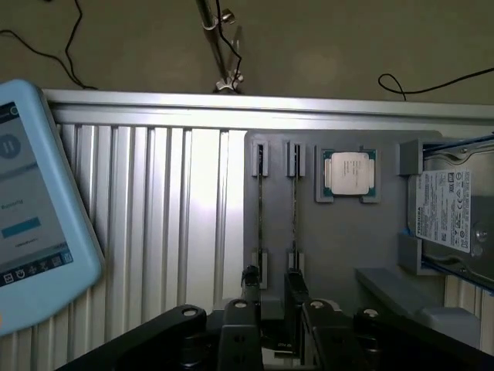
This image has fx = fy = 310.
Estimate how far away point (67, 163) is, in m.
0.292
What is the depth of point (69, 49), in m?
1.165
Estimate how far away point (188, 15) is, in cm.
116.8
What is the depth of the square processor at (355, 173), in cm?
30.4
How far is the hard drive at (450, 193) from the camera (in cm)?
24.8
